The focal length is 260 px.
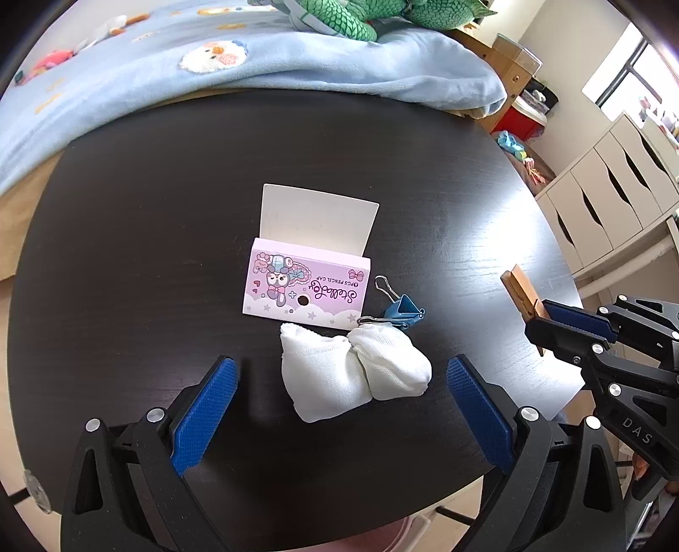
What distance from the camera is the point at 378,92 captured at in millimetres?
252

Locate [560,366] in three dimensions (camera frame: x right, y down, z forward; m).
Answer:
(0.202, 0.073, 0.172)

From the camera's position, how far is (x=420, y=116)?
0.857 feet

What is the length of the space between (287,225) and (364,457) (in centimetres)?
13.2

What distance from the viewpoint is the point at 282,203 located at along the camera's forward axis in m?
0.130

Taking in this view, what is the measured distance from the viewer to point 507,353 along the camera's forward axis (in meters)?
0.162

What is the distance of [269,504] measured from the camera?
9.7cm

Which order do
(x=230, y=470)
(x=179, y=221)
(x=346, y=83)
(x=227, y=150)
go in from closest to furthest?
(x=230, y=470) < (x=179, y=221) < (x=227, y=150) < (x=346, y=83)

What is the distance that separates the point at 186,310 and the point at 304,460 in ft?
0.336

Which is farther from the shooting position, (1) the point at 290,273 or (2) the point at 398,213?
(2) the point at 398,213

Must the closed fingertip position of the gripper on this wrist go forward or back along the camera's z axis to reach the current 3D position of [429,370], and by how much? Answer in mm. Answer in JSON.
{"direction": "back", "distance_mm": 25}

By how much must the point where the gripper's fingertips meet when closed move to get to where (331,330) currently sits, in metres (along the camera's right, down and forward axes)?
(-0.006, -0.012, 0.011)

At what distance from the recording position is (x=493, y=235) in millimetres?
206

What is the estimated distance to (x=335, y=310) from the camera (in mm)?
138

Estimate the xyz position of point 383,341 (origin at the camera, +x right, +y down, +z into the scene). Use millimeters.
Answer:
(18, 23, 110)

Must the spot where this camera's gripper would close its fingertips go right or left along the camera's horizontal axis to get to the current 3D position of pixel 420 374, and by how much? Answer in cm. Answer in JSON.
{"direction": "right", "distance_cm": 3.3}

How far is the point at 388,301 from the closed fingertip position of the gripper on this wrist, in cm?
4.6

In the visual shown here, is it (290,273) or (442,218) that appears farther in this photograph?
(442,218)

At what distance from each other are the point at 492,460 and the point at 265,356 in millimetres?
113

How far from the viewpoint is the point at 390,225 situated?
17.9 centimetres

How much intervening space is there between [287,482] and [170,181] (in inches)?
8.34

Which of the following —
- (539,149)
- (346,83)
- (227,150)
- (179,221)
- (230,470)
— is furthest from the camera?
(539,149)

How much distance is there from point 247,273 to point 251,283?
16 mm

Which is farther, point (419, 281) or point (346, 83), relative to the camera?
point (346, 83)

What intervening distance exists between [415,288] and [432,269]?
2.2cm

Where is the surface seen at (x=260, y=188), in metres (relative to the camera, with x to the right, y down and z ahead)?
(-0.057, -0.069, 0.167)

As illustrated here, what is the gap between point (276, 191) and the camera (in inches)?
5.02
